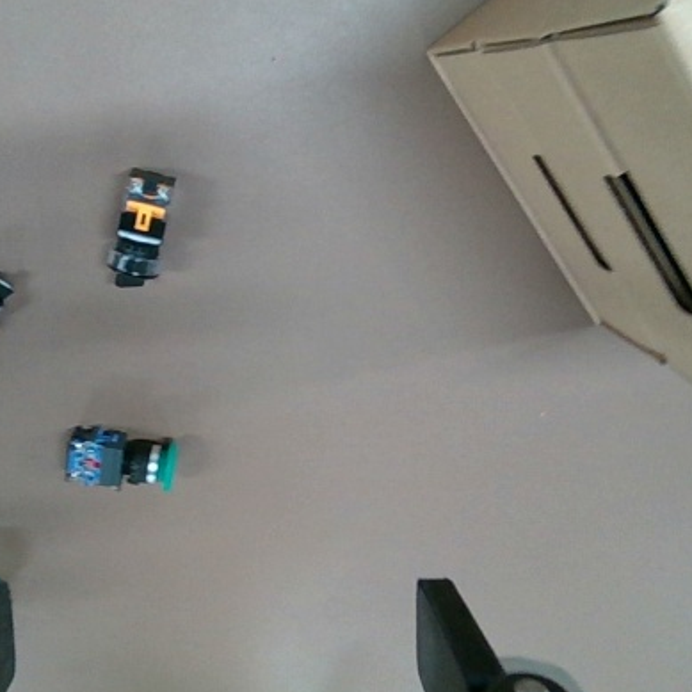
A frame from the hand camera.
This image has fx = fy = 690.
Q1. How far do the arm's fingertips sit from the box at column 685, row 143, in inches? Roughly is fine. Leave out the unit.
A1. 9

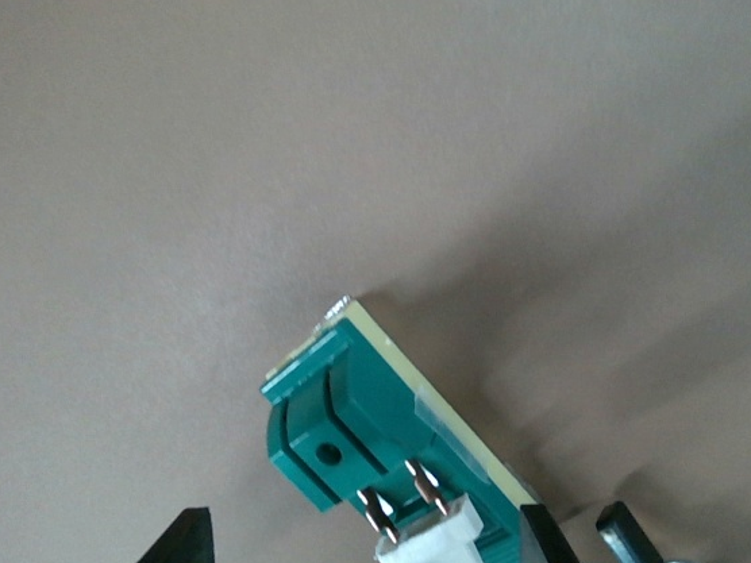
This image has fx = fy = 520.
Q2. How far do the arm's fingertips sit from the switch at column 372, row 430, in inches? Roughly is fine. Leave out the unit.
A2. 1

